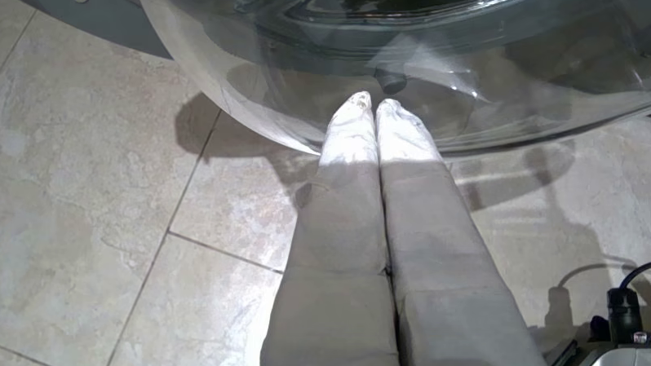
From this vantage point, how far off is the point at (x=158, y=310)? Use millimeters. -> Close to 693 mm.
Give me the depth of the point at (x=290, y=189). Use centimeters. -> That's 73.4 cm.
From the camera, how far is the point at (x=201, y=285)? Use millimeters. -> It's about 701 mm away.
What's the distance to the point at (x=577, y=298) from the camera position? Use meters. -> Looks like 0.703 m.
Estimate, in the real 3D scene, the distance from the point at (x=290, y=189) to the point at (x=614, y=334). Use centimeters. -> Around 41.9 cm, point to point.
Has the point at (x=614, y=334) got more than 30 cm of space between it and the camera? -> yep
